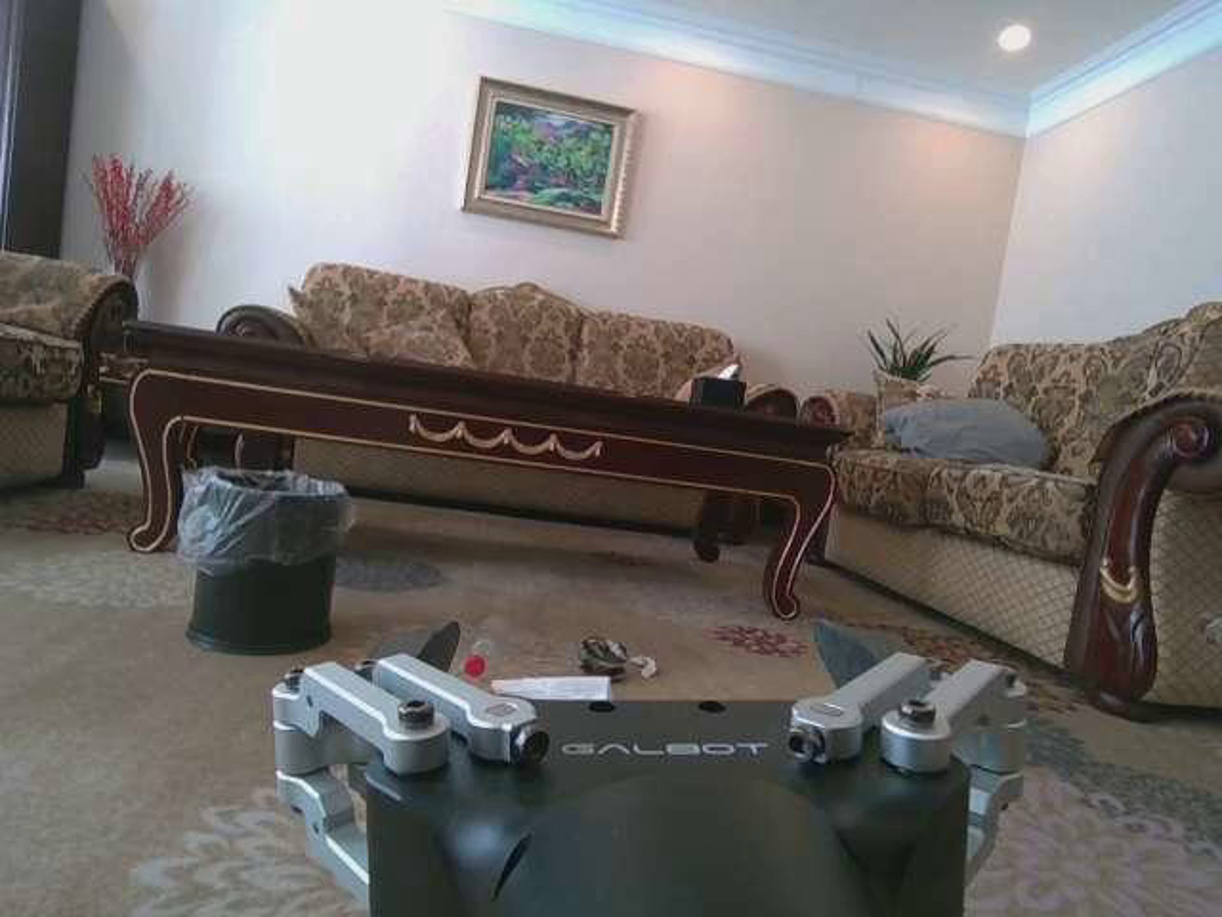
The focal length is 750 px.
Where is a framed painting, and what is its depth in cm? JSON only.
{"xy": [548, 151], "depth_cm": 373.8}
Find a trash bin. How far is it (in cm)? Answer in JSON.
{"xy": [260, 533], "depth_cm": 114.6}
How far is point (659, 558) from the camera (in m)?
2.523
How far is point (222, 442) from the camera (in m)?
3.020
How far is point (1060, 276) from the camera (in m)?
3.710
